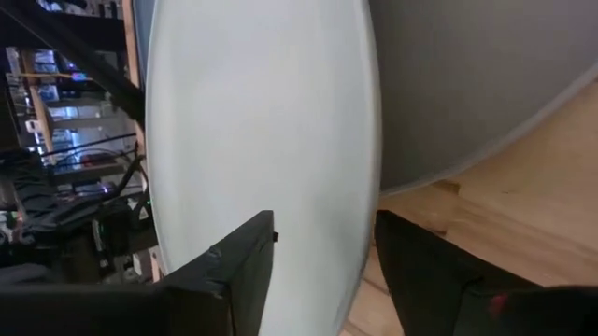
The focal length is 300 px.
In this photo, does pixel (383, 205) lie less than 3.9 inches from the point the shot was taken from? No
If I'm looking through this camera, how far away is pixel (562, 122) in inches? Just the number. 3.8
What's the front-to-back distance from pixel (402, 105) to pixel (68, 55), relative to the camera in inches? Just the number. 5.1
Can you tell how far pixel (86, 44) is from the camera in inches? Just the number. 10.6
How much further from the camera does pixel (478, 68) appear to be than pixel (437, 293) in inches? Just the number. 1.6
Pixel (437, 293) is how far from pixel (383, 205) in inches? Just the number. 3.6
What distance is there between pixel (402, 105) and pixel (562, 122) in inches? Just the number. 2.2
